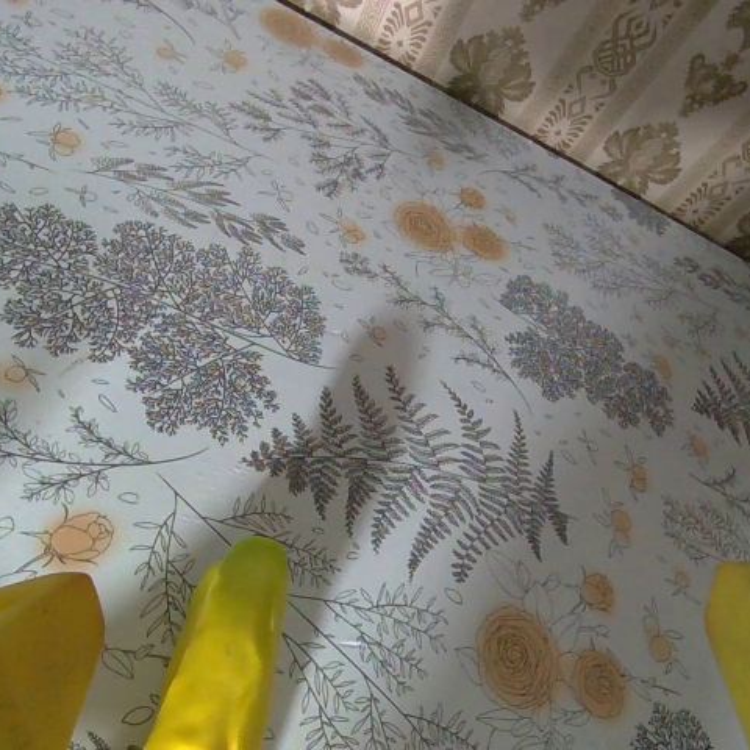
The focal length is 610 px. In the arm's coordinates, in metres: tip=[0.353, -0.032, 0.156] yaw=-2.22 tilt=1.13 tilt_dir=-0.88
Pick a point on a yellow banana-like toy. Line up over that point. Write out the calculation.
Yellow banana-like toy: at (222, 649)
Spot straight below the gripper: (266, 682)
Offset right in the picture ≈ -0.012 m
Offset up in the picture ≈ 0.007 m
Picture right, in the arm's axes = (cos(yaw), sin(yaw)) = (cos(-2.22), sin(-2.22)) = (-0.605, -0.797)
Picture up, in the arm's axes = (-sin(yaw), cos(yaw)) = (0.797, -0.605)
Move = offset right * picture right + offset up * picture up = -0.012 * (-0.605, -0.797) + 0.007 * (0.797, -0.605) = (0.013, 0.005) m
Target = tip + move = (0.353, -0.032) + (0.013, 0.005) = (0.366, -0.027) m
Length of the move = sqrt(0.013^2 + 0.005^2) = 0.014 m
Lined up to begin with (within 0.02 m)? 0.014 < 0.02, so yes
